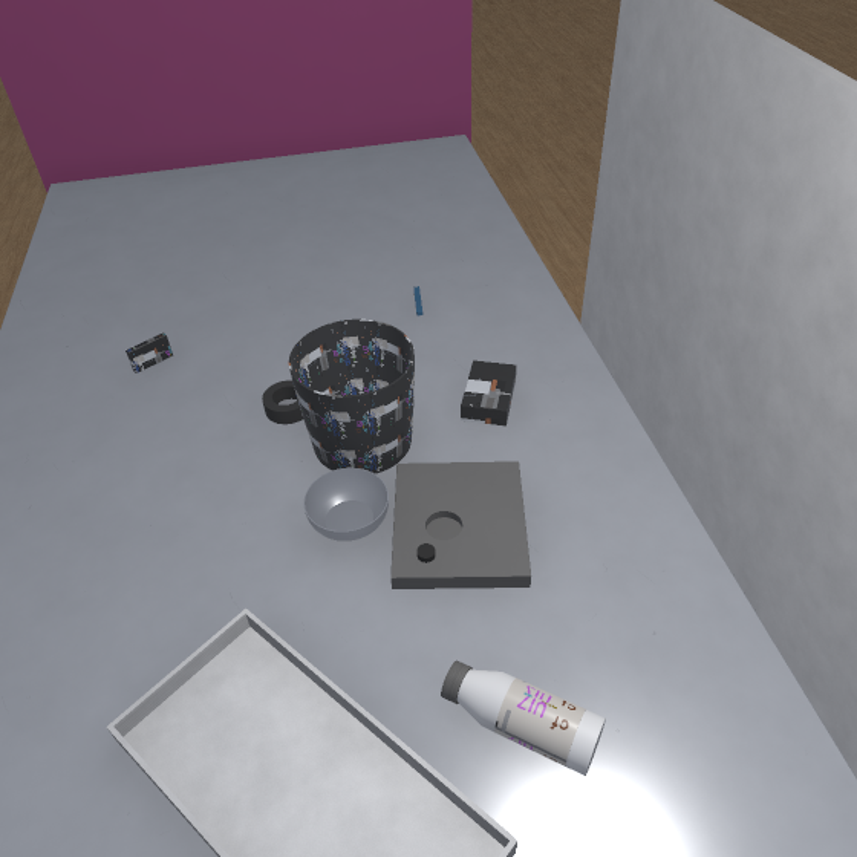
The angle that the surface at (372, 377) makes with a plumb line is 5°.
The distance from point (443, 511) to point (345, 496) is 10 centimetres.
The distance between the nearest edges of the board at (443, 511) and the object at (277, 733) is 10 centimetres.
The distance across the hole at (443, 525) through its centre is 4 centimetres.
